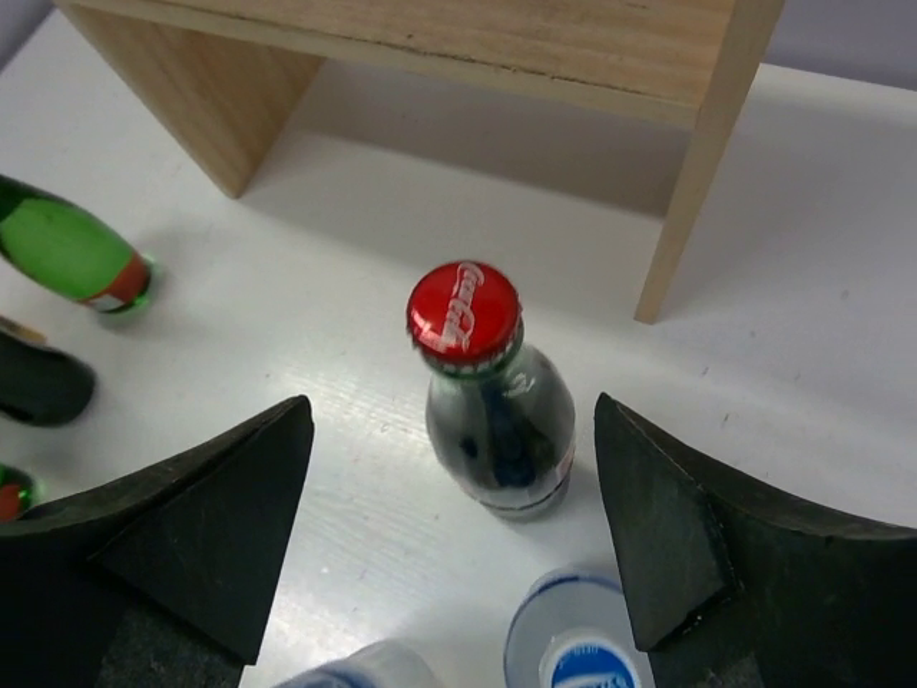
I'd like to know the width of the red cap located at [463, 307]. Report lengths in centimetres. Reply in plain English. The span of the red cap located at [463, 307] from edge to edge is 2.7 cm.
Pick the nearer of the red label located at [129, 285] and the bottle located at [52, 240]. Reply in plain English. Of the red label located at [129, 285] and the bottle located at [52, 240], the one in front from the camera's view is the bottle.
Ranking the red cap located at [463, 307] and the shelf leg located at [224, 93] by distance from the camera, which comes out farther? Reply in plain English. Looking at the red cap located at [463, 307] and the shelf leg located at [224, 93], the one further back is the shelf leg.
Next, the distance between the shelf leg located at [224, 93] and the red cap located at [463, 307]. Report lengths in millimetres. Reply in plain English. Straight-line distance, the shelf leg located at [224, 93] to the red cap located at [463, 307]: 440 mm.
